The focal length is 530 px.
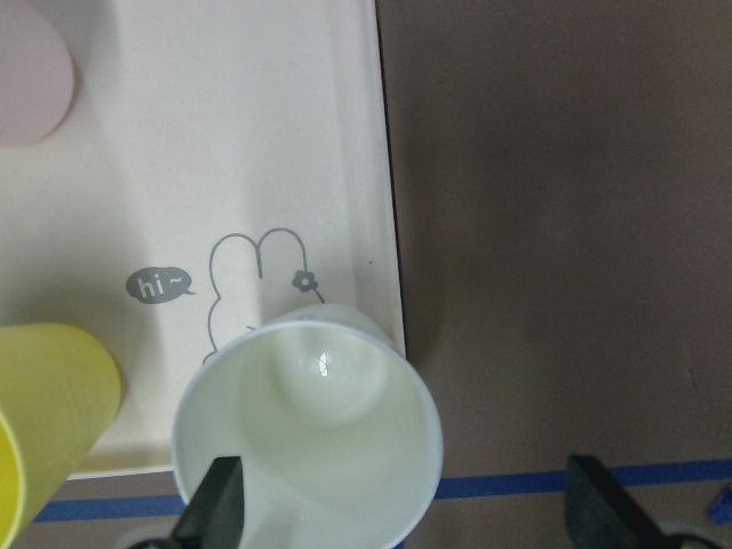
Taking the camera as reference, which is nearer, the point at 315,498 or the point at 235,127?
the point at 315,498

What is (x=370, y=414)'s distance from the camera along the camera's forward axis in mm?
233

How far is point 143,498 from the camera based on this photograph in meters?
0.243

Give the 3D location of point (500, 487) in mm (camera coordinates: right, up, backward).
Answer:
(60, -97, -243)

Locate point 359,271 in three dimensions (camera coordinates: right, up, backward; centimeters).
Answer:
(-0.4, 0.2, -22.7)

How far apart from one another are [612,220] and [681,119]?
0.162 feet

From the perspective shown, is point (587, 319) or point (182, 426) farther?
point (587, 319)

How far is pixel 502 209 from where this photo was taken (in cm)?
22.6

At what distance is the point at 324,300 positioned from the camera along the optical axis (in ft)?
0.754

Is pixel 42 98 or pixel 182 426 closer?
pixel 182 426

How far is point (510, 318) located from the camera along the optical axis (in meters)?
0.232

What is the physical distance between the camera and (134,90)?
0.715 feet

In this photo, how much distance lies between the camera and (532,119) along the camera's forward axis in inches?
8.68

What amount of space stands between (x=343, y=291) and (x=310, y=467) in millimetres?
73

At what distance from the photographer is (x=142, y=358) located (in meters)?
0.233

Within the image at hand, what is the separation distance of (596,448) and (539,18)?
0.617 ft

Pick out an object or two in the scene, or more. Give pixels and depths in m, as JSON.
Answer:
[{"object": "tray", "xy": [287, 137], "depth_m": 0.220}, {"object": "grey speech bubble", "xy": [158, 285], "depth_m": 0.229}]

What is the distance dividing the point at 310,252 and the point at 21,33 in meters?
0.126
